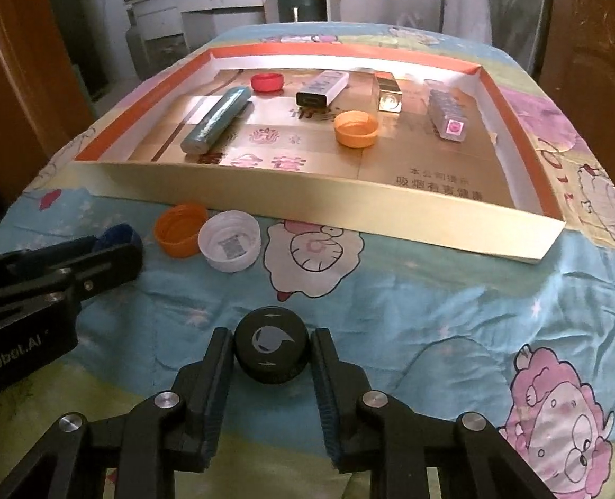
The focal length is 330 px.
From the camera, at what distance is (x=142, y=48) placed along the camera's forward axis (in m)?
1.644

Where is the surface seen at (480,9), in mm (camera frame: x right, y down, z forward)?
(726, -953, 909)

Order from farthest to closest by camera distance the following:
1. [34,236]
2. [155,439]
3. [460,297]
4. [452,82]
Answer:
[452,82] → [34,236] → [460,297] → [155,439]

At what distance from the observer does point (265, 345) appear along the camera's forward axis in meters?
0.115

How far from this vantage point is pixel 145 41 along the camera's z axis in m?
1.543

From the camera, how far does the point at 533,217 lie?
12.5cm

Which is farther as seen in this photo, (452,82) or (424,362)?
(452,82)

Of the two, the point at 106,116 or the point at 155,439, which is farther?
the point at 106,116

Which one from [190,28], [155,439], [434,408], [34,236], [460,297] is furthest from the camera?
[190,28]

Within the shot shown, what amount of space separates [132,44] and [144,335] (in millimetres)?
2432

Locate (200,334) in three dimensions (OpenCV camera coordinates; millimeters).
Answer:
(-46, 37, 133)

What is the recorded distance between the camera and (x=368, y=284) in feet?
0.473

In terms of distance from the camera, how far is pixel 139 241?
0.511ft

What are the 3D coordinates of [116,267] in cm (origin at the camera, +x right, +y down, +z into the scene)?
(-8.5, 0.8, 12.9)

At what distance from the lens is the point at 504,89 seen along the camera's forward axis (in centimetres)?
30.4

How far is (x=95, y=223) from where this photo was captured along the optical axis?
0.588ft

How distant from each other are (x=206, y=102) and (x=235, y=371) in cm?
23.5

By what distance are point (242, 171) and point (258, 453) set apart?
4.84 inches

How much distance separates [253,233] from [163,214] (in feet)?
0.179

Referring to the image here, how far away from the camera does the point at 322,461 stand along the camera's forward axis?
0.099 meters

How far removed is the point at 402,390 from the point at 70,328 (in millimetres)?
119

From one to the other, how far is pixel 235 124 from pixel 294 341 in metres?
0.183

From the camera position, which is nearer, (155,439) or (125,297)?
(155,439)
